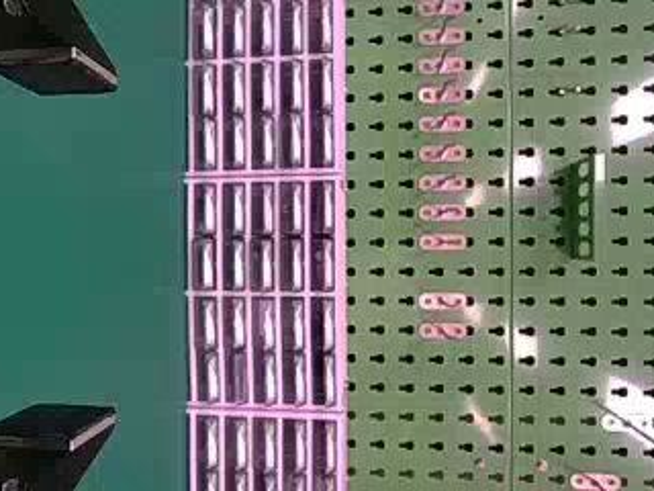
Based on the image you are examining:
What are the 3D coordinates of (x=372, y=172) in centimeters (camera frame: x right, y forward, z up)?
(7.9, 76.9, 12.6)

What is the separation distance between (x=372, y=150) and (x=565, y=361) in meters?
0.482

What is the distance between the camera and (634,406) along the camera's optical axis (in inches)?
28.33

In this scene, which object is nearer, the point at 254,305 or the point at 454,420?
the point at 254,305

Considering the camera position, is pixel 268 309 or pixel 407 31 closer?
pixel 268 309

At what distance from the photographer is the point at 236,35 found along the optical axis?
25.06 inches

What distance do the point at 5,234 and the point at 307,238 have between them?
0.355 m

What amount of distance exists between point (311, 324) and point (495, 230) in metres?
0.357

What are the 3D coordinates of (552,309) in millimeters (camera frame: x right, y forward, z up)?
(376, 732, -108)

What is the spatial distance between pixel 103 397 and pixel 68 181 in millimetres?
219

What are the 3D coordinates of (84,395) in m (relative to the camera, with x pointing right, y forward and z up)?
(-0.231, 0.417, -0.144)

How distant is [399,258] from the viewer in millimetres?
754

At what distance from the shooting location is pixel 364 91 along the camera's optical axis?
2.536 ft

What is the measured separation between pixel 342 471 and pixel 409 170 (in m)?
0.489

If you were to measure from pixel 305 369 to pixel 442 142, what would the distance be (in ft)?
1.448

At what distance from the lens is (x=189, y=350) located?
0.637 m

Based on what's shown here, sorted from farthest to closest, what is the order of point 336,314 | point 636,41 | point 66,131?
point 636,41
point 336,314
point 66,131

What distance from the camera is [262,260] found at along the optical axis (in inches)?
24.39

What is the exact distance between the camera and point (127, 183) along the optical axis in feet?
1.626

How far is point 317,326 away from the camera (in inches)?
24.26

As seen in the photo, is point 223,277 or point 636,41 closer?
point 223,277

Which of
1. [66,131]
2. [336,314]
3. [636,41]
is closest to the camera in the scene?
[66,131]

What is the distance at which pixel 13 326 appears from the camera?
33.1 centimetres
